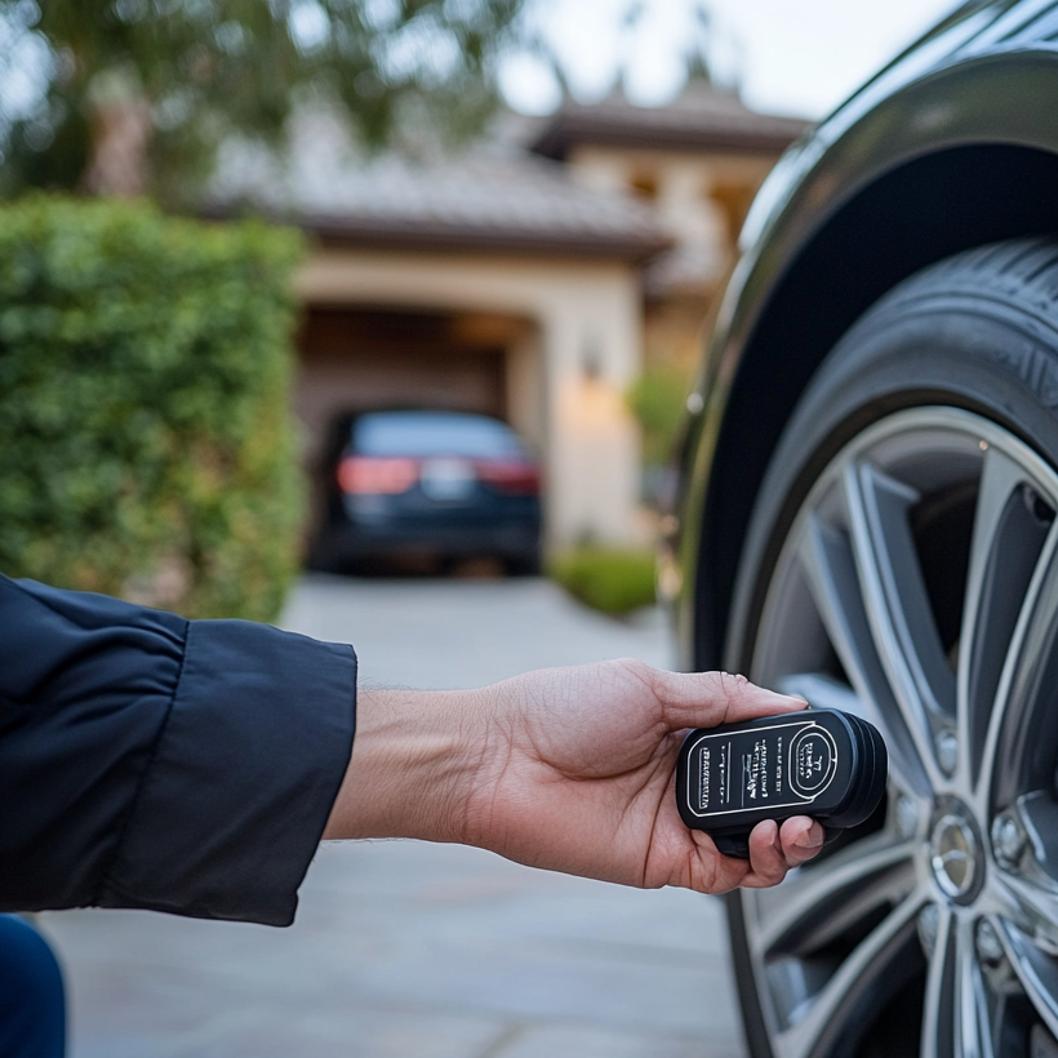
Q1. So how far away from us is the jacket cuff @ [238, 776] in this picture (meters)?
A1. About 0.956 meters.

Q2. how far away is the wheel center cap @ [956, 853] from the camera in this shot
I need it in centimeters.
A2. About 110.4 centimeters.

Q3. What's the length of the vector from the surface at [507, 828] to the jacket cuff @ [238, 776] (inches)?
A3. About 6.9 inches.

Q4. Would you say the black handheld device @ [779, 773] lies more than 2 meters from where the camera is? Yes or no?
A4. No.

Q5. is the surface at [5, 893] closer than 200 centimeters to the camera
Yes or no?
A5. Yes.

